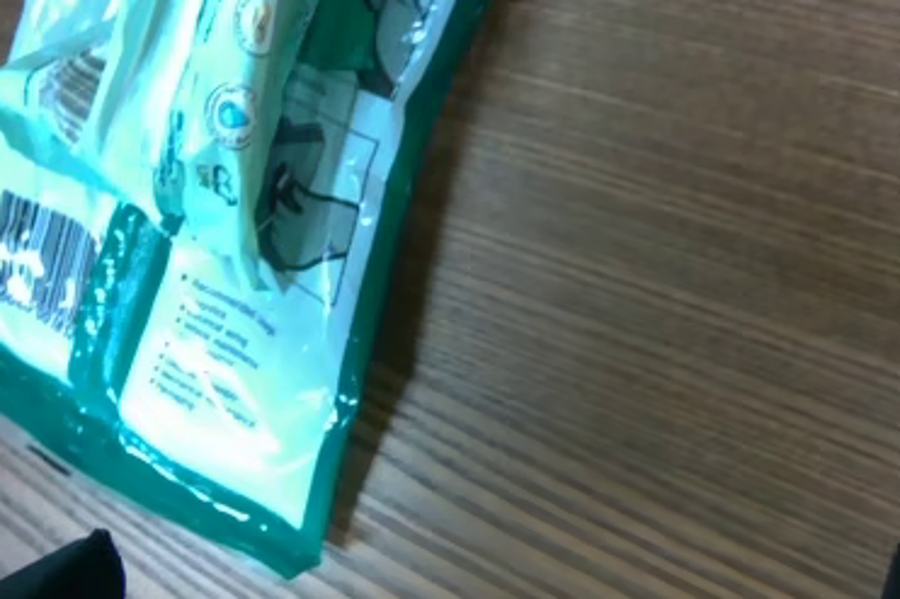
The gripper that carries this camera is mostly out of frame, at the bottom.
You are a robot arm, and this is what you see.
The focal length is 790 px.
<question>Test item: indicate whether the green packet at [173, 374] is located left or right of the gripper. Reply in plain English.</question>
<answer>The side of the gripper that the green packet at [173, 374] is on is the left.</answer>
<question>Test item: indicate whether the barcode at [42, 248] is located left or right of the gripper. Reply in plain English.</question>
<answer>The side of the gripper that the barcode at [42, 248] is on is the left.</answer>
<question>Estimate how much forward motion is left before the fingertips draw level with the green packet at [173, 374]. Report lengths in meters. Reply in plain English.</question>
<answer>Counting only the direction the gripper points, the green packet at [173, 374] is ahead of the jaw tips by 0.103 meters.</answer>
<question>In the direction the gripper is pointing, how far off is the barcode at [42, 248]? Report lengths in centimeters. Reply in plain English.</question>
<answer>Only counting the approach direction, the barcode at [42, 248] is forward of the fingertip plane by 12.6 centimeters.</answer>
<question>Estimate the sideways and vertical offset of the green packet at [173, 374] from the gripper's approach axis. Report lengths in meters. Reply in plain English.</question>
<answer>In the gripper frame, pointing the fingers straight at the green packet at [173, 374] calls for a shift of 0.085 meters left and 0.032 meters down.</answer>
